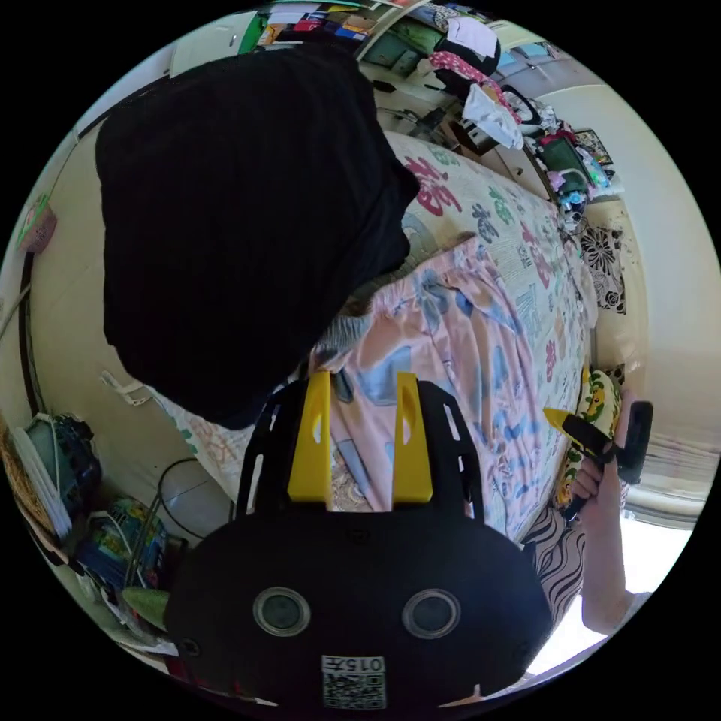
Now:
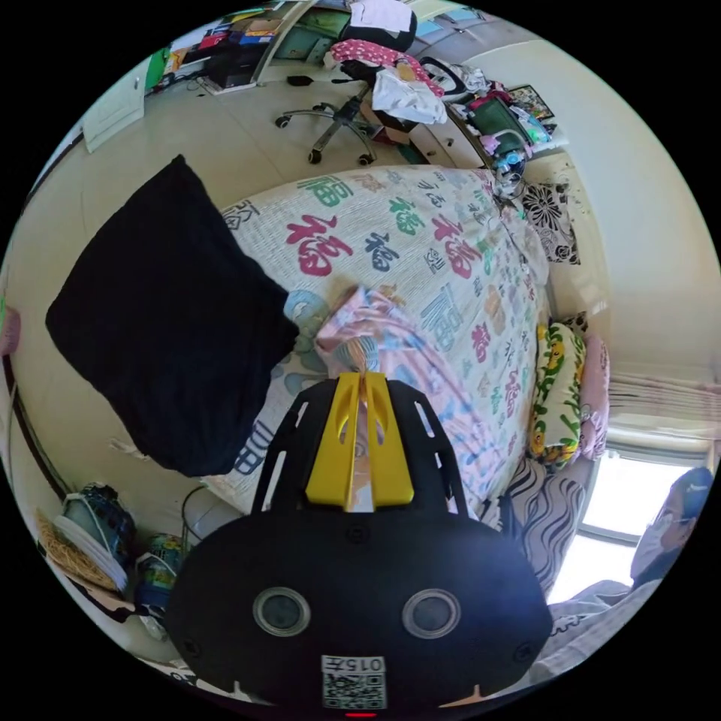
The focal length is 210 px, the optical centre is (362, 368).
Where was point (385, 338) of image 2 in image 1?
[492, 304]
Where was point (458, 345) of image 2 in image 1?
[536, 353]
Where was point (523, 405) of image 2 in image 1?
[561, 448]
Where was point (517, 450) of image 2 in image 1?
[545, 496]
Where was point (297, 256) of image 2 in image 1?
hidden
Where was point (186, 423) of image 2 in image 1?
[210, 254]
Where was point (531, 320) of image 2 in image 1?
[580, 359]
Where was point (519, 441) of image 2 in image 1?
[549, 486]
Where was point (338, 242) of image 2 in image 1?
[449, 195]
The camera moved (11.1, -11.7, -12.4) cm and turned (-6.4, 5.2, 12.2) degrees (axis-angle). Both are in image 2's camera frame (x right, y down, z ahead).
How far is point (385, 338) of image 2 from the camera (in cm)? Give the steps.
In image 1: (492, 304)
Lens distortion: too large to triangulate
Depth ≈ 42.5 cm
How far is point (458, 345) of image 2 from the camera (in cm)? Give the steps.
In image 1: (536, 353)
Lens distortion: too large to triangulate
Depth ≈ 60.2 cm
